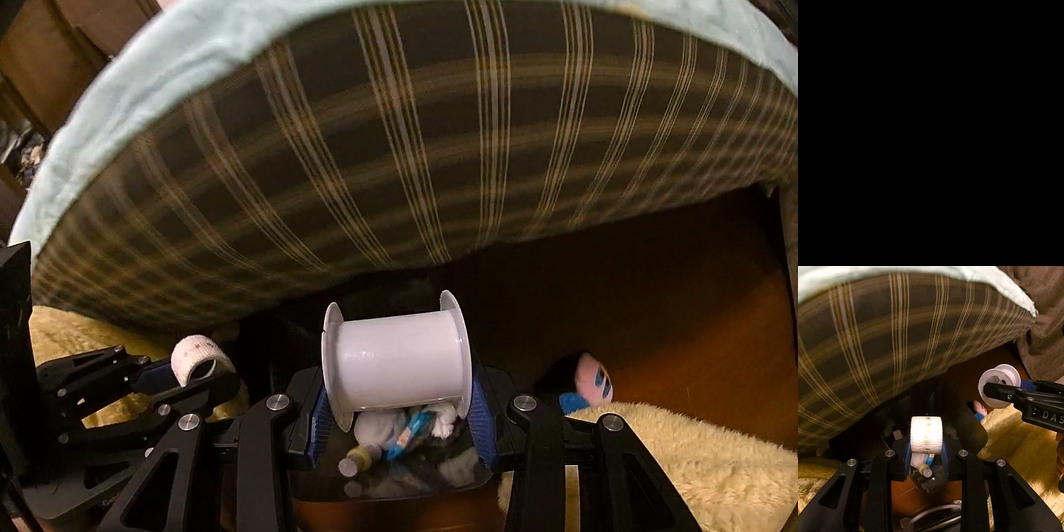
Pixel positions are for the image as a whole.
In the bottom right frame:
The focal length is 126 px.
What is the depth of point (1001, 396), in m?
0.12
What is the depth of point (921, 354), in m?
0.13
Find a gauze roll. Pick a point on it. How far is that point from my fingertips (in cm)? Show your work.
Where the fingertips would meet: at (926, 430), depth ~ 13.1 cm
Gauze roll: at (926, 435), depth ~ 9.5 cm
Ahead = object depth - fingertip depth = 9.5 - 13.1 = -3.6 cm
Right of the fingertips ~ 0.0 cm
Down from the fingertips ~ -0.6 cm
Total distance = sqrt(ahead**2 + right**2 + down**2) = sqrt((-3.6)**2 + 0.0**2 + (-0.6)**2) = 3.6 cm
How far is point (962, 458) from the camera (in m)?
0.07
